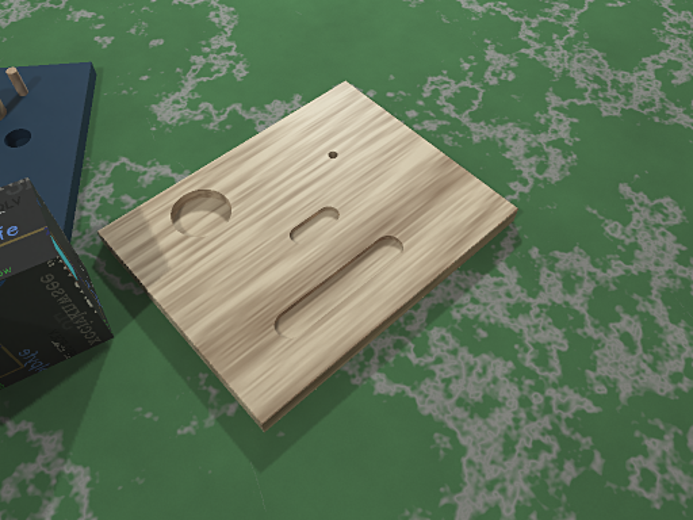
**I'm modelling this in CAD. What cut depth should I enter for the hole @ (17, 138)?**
~0.009 meters

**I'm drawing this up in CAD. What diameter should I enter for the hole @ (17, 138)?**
~0.017 meters

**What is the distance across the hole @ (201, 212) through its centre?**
~0.037 meters

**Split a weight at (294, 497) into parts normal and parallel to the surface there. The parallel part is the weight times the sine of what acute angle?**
~0°

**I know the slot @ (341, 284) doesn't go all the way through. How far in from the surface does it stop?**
~0.004 meters

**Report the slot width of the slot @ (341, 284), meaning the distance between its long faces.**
~0.017 meters

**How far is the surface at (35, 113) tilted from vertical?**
~90°

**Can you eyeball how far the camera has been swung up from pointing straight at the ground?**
~34°

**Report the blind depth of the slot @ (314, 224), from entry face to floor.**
~0.004 meters

